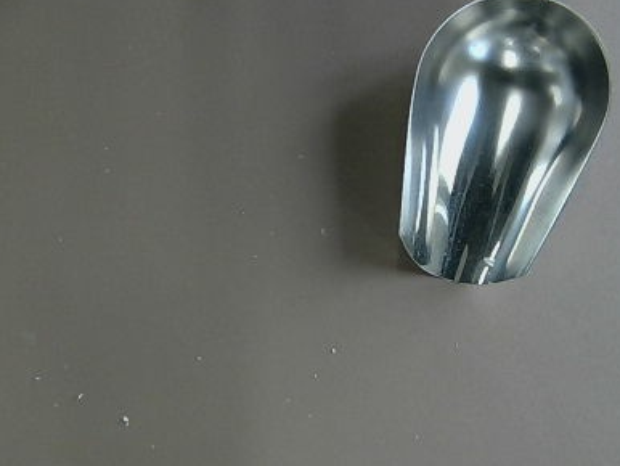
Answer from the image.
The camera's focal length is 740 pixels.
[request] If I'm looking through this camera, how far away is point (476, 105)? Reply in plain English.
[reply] 38.0 cm or so.
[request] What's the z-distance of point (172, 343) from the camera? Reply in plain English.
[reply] Roughly 39.3 cm from the viewpoint.
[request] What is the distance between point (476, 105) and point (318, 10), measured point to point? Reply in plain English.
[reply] 10.3 cm or so.
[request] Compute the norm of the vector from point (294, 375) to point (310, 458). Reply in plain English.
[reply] Estimated: 4.3 cm.
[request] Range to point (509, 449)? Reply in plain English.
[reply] That's 38.2 cm.
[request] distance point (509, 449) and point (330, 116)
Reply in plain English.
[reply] Best guess: 19.8 cm.
